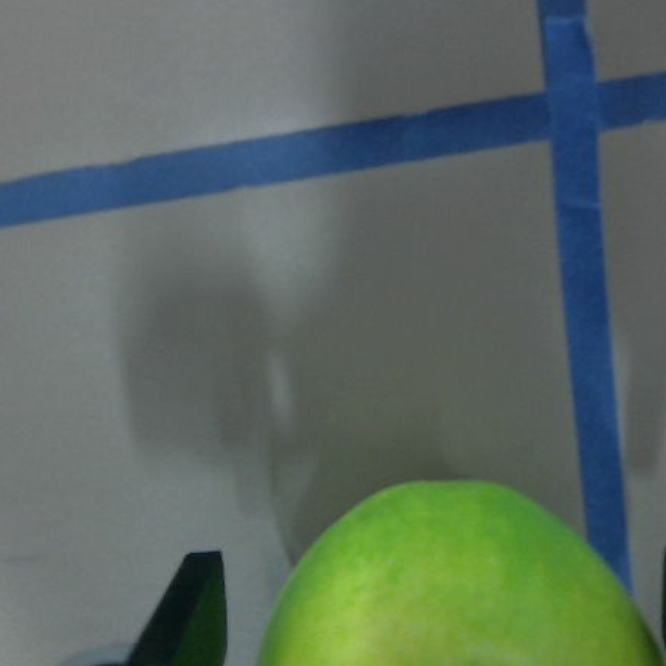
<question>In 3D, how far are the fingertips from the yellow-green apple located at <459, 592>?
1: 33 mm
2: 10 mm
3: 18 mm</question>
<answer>1</answer>
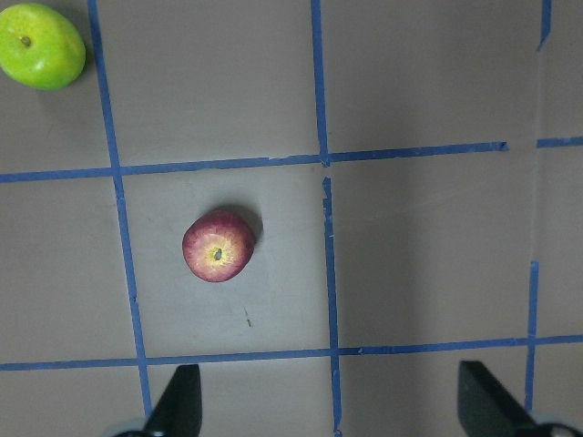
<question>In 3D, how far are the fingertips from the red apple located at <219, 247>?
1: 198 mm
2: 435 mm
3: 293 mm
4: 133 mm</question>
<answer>3</answer>
